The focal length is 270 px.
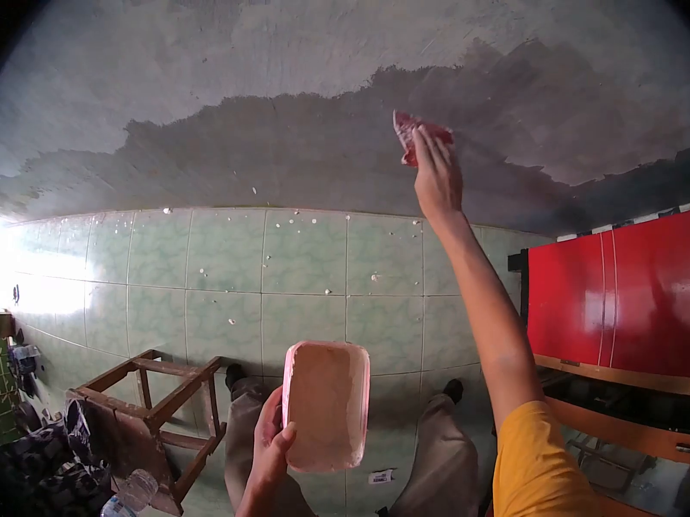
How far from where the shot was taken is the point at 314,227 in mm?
934

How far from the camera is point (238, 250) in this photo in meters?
0.887

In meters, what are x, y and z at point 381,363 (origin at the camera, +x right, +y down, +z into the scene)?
(0.133, 0.384, 0.914)

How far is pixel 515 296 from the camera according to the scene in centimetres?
103.6

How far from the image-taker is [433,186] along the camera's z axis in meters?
0.382

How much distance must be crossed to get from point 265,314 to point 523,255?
1.033m

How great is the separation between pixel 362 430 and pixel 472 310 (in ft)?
0.744

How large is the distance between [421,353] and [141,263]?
1.141 metres

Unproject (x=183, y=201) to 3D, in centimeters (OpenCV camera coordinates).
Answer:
(-59.2, -21.4, 82.6)

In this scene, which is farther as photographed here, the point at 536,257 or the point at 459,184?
the point at 536,257

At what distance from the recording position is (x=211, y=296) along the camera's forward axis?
85.1cm

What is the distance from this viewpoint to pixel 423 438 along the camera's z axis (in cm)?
62.7

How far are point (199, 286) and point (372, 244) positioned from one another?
647 mm

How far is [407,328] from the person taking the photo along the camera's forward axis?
0.942m

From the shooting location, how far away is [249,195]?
81.3 centimetres

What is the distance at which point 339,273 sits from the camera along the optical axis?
3.038 ft

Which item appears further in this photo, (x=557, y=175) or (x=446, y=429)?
(x=446, y=429)

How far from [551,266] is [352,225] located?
29.99 inches

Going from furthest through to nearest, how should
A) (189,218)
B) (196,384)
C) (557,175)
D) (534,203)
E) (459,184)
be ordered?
1. (189,218)
2. (534,203)
3. (196,384)
4. (557,175)
5. (459,184)

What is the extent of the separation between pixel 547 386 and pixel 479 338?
1.001 meters

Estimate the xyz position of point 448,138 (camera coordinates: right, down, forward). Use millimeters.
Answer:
(186, -223, 424)

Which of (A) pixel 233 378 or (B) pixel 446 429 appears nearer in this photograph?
(B) pixel 446 429

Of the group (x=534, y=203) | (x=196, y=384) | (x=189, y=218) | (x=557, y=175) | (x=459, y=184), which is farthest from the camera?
(x=189, y=218)
